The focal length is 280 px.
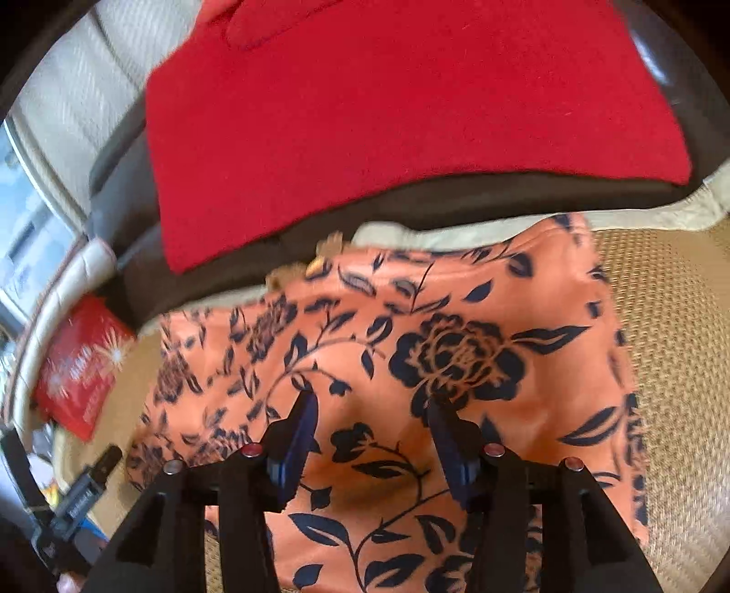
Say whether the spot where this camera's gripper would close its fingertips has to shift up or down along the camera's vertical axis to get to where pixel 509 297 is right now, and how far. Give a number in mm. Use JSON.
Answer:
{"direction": "up", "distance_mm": 50}

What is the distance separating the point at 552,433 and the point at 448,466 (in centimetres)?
6.8

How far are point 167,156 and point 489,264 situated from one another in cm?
53.5

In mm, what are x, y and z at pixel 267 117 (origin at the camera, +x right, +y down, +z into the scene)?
(-136, -268, 287)

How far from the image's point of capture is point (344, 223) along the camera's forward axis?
1.121 feet

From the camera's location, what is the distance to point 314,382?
0.604ft

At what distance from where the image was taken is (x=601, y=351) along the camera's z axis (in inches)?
4.27

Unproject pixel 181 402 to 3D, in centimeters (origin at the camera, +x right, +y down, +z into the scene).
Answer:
(-21.9, 9.8, 26.6)

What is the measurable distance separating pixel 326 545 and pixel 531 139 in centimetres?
39.7

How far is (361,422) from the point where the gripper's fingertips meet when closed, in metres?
0.040

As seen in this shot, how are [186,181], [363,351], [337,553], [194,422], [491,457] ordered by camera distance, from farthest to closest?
[186,181] → [194,422] → [363,351] → [337,553] → [491,457]

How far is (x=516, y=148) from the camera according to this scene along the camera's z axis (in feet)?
0.776

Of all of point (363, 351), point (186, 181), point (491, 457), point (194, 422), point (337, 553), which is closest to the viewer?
point (491, 457)

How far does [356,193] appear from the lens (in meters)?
0.311

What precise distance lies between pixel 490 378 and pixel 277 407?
5.54 inches

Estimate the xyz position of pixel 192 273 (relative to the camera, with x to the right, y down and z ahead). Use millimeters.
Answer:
(-326, -83, 444)

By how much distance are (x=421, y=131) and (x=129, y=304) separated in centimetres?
72.8

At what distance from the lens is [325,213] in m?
0.339

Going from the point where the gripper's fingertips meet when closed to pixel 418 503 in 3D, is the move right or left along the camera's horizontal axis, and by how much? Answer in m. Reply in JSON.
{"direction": "right", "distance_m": 0.024}

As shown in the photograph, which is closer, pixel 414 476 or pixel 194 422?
pixel 414 476

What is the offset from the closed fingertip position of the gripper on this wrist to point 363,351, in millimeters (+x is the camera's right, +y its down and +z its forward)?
(-5, -14, 56)

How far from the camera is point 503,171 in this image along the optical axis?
25.4cm

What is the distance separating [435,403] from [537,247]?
131mm

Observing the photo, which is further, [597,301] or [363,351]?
[363,351]

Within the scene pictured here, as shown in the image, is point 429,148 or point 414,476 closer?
point 414,476

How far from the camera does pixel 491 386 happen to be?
0.448ft

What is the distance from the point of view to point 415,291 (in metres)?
0.208
